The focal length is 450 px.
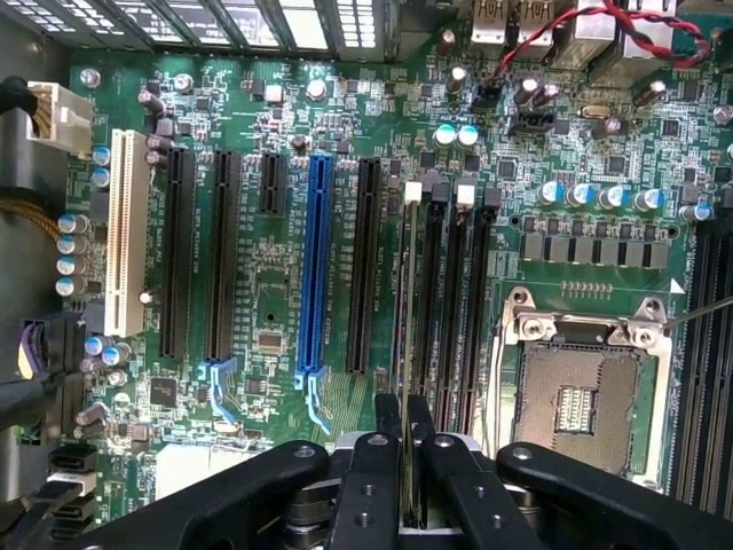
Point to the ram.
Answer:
(409, 298)

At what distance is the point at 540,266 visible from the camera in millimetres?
192

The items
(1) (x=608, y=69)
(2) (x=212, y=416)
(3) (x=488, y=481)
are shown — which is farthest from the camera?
(2) (x=212, y=416)

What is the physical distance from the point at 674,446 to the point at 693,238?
0.295 feet

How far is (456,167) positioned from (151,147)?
12.9cm

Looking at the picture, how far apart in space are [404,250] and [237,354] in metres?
0.087

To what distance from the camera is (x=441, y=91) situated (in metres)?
0.191

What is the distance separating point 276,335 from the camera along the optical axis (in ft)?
0.653

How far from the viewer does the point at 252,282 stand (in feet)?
0.651

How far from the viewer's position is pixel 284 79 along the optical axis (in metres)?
0.193

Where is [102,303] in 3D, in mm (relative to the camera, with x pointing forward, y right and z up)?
(200, -118, -10)

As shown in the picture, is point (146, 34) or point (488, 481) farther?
point (146, 34)

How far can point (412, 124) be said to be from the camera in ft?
0.629

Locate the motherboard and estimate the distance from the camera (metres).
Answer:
(275, 309), 0.199 metres

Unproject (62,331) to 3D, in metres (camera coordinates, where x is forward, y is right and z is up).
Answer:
(0.187, -0.127, -0.022)

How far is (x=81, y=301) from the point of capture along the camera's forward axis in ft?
0.659

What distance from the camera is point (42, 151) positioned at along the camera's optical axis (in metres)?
0.191

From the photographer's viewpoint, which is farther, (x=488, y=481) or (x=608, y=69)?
(x=608, y=69)

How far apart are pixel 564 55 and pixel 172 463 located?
0.775 feet
